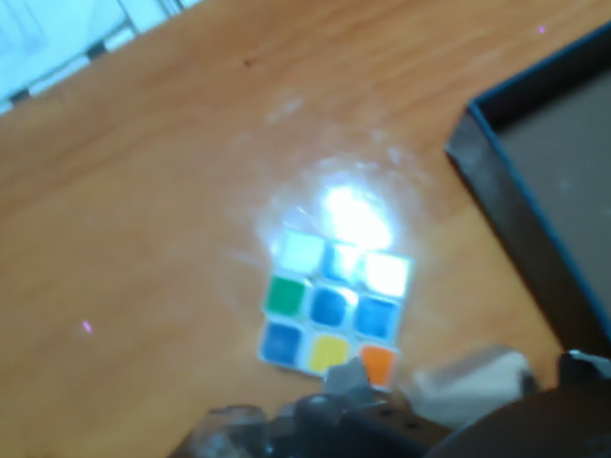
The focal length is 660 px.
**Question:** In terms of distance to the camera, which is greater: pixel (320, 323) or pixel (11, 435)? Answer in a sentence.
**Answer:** From the camera's viewpoint, the farther of pixel (320, 323) and pixel (11, 435) is pixel (11, 435).

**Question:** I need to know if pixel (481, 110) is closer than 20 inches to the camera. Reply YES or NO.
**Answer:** YES

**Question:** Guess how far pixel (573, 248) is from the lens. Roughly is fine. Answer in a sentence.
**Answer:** Pixel (573, 248) is at a depth of 12 inches.

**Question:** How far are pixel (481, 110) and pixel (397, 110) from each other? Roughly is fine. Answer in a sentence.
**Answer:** A string stretched from pixel (481, 110) to pixel (397, 110) would measure 3 inches.

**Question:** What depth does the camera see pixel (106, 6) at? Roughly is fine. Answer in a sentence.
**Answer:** The depth of pixel (106, 6) is 14 inches.

